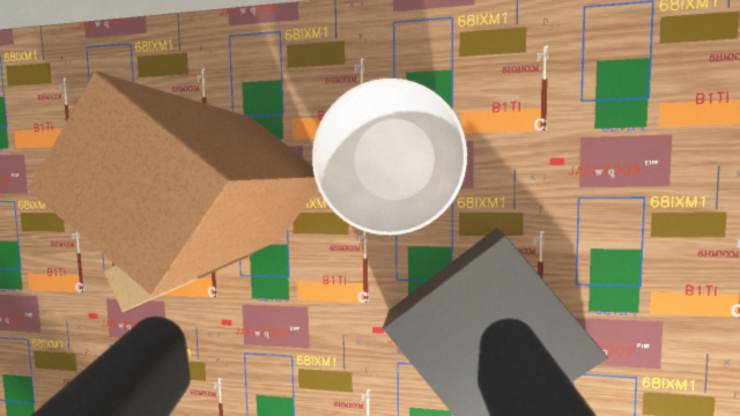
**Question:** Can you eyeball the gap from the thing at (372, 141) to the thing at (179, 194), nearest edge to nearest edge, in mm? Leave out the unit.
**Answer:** 5

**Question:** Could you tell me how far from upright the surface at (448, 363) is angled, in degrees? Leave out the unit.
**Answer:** 90

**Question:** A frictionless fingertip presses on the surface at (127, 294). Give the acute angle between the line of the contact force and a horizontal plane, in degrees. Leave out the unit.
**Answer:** 90

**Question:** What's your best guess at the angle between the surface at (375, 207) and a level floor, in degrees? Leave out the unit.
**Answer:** 57

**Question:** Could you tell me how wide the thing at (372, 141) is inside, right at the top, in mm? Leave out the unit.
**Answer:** 121

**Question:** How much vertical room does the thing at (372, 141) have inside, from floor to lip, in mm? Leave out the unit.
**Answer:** 50

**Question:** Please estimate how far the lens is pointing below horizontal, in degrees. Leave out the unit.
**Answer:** 79

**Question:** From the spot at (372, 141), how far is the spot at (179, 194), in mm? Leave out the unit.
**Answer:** 198

